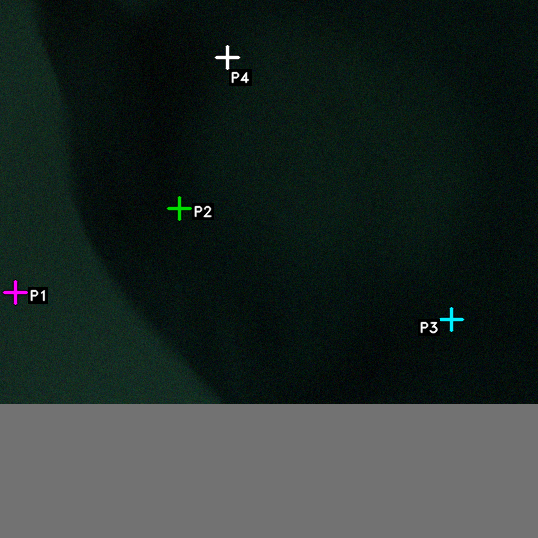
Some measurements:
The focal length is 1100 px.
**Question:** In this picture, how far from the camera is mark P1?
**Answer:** 47.2cm

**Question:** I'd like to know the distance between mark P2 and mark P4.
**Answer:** 8.2cm

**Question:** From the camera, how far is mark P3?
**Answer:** 35.1cm

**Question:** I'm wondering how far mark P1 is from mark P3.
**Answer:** 20.2cm

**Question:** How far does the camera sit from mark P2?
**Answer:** 45.3cm

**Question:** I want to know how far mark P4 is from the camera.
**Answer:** 49.7cm

